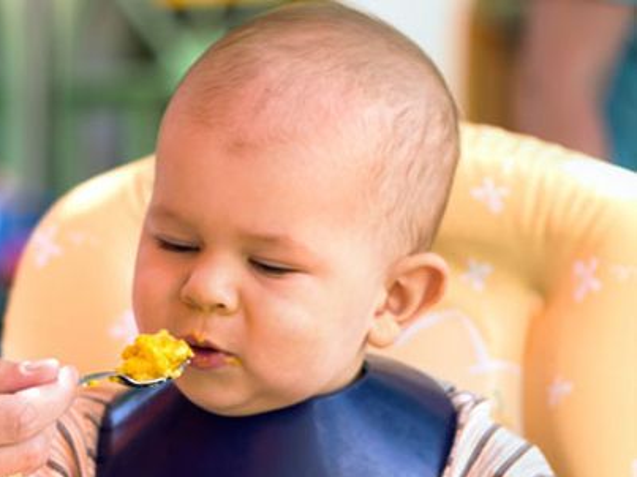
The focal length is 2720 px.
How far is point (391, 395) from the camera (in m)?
1.333
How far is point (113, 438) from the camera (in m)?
1.347
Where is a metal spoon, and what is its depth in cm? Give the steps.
Location: (128, 378)
Edge pixels: (79, 381), (182, 371)
Apparent size = sqrt((182 - 79)^2 + (381 - 371)^2) = 103 px
Real size: about 4.6 cm
Distance from the camera = focal length * real size / apparent size = 2720 * 4.6 / 103 = 121.5 cm
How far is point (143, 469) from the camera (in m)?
1.323
